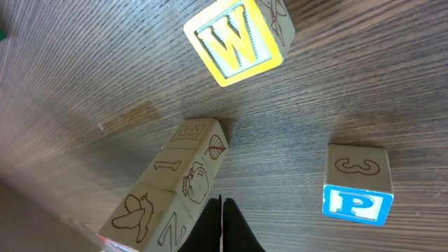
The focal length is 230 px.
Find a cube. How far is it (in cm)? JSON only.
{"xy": [358, 192], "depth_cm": 10.9}
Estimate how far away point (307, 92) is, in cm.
11.9
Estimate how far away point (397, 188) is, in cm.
13.8
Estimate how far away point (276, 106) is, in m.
0.13
